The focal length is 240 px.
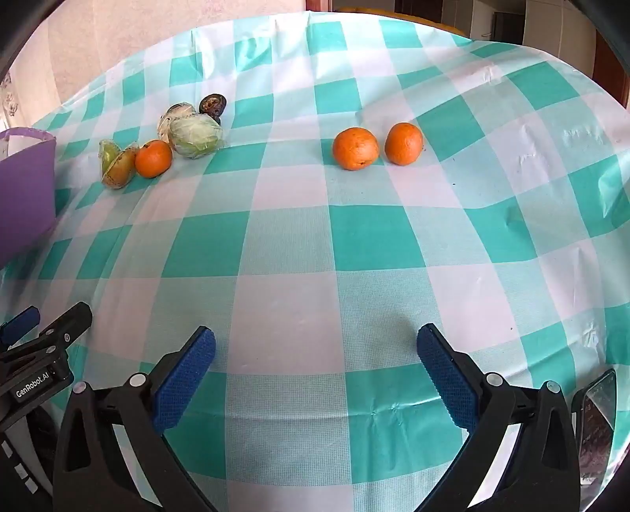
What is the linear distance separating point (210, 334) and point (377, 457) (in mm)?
97

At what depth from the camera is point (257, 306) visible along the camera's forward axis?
0.126 metres

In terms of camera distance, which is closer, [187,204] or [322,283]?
[322,283]

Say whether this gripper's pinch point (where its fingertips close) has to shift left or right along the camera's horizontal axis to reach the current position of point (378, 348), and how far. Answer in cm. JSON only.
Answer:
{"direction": "right", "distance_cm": 2.9}

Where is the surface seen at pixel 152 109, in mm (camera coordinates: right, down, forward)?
(-264, -244, 266)

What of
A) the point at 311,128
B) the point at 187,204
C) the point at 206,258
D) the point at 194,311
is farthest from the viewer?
the point at 311,128

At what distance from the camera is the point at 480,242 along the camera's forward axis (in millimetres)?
151

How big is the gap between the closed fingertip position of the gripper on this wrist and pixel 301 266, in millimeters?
37

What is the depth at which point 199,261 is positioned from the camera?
0.473 ft

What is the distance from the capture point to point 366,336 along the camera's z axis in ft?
0.378

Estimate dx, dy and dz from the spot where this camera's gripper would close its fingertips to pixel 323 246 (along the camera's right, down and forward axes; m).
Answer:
(0.003, -0.046, 0.021)

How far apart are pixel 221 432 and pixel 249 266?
95 mm

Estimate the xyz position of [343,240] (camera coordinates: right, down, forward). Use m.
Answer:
(0.017, -0.013, 0.152)

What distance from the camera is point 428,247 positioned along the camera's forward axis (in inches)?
5.85

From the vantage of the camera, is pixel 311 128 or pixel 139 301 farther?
pixel 311 128

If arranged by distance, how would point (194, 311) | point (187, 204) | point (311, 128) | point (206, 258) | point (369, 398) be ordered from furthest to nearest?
point (311, 128)
point (187, 204)
point (206, 258)
point (194, 311)
point (369, 398)

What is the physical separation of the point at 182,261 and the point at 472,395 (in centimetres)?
17.0

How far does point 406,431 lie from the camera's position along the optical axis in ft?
0.282

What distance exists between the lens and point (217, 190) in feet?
0.619

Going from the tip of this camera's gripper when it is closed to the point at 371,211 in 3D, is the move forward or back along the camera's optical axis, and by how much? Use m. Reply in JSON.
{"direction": "forward", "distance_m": 0.039}

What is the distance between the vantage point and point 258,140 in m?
0.242

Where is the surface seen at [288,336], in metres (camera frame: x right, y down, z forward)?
(-0.014, 0.037, 0.116)

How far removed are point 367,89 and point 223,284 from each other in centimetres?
28.9

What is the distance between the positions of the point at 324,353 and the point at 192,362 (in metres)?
0.061

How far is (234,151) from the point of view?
9.04 inches

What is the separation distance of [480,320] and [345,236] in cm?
10.1
